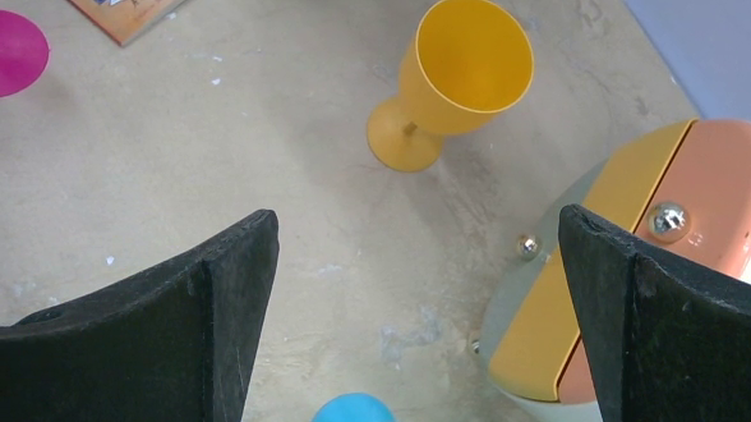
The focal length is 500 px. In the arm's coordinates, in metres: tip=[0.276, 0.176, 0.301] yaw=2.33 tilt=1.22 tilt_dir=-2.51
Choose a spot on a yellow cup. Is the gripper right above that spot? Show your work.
Yellow cup: at (466, 69)
Going straight down, the gripper lands at: (307, 280)
Gap right in the picture ≈ 0.100 m
Gap up in the picture ≈ 0.152 m
Picture right, in the arm's axes = (cos(yaw), sin(yaw)) = (cos(2.33), sin(2.33)) = (-0.688, 0.725)
Picture up, in the arm's axes = (-sin(yaw), cos(yaw)) = (-0.725, -0.688)
Move = gap right × picture right + gap up × picture up = 0.100 × (-0.688, 0.725) + 0.152 × (-0.725, -0.688) = (-0.179, -0.032) m
Target = tip + move = (0.276, 0.176) + (-0.179, -0.032) = (0.097, 0.144) m
Distance to move = √((-0.179)² + (-0.032)²) = 0.182 m
Lined up (within 0.02 m)? 0.182 ≥ 0.02, so no
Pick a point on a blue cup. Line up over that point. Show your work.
Blue cup: at (345, 416)
Going straight down, the gripper lands at: (307, 280)
Gap right in the picture ≈ 0.035 m
Gap up in the picture ≈ -0.103 m
Picture right, in the arm's axes = (cos(yaw), sin(yaw)) = (cos(2.33), sin(2.33)) = (-0.688, 0.725)
Picture up, in the arm's axes = (-sin(yaw), cos(yaw)) = (-0.725, -0.688)
Move = gap right × picture right + gap up × picture up = 0.035 × (-0.688, 0.725) + (-0.103) × (-0.725, -0.688) = (0.051, 0.096) m
Target = tip + move = (0.276, 0.176) + (0.051, 0.096) = (0.327, 0.272) m
Distance to move = √(0.051² + 0.096²) = 0.109 m
Lined up before moving (within 0.02 m)? 0.109 ≥ 0.02, so no
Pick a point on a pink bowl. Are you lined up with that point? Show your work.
Pink bowl: at (23, 45)
Going straight down, the gripper lands at: (307, 280)
Gap right in the picture ≈ -0.233 m
Gap up in the picture ≈ 0.177 m
Picture right, in the arm's axes = (cos(yaw), sin(yaw)) = (cos(2.33), sin(2.33)) = (-0.688, 0.725)
Picture up, in the arm's axes = (-sin(yaw), cos(yaw)) = (-0.725, -0.688)
Move = gap right × picture right + gap up × picture up = -0.233 × (-0.688, 0.725) + 0.177 × (-0.725, -0.688) = (0.032, -0.291) m
Target = tip + move = (0.276, 0.176) + (0.032, -0.291) = (0.308, -0.115) m
Distance to move = √(0.032² + (-0.291)²) = 0.293 m
Lined up (within 0.02 m)? 0.293 ≥ 0.02, so no
